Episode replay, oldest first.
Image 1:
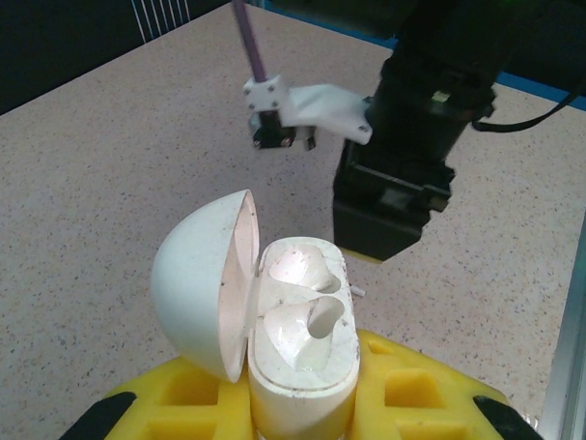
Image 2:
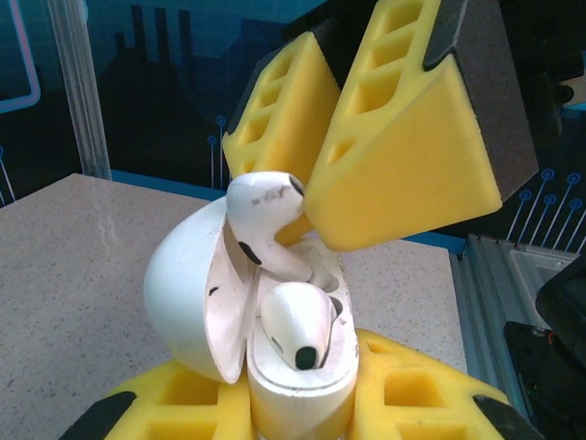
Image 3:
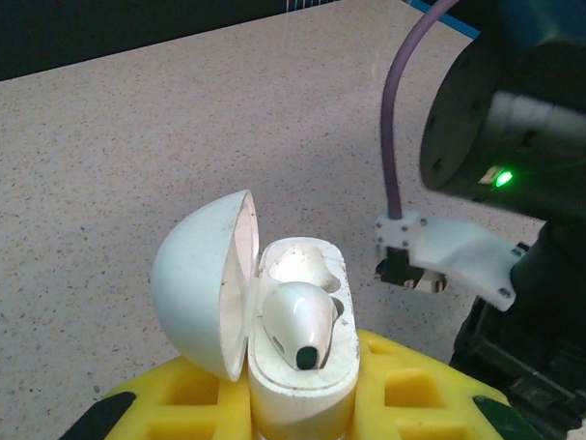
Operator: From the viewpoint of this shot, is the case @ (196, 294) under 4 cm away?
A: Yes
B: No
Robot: B
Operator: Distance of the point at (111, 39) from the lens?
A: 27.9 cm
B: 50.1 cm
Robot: B
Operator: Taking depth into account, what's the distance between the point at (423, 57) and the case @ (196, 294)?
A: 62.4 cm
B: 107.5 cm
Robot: A
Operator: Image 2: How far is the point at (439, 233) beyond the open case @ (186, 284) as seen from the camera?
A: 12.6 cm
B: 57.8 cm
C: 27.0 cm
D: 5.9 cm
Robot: B
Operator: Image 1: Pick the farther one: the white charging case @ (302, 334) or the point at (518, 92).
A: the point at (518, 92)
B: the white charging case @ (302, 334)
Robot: A
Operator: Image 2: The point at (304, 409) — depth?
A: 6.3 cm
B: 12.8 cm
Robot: A
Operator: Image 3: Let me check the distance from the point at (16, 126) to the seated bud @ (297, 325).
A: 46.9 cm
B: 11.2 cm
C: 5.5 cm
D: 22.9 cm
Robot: A
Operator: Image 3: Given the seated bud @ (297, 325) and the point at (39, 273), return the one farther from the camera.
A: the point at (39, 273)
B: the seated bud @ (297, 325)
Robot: A
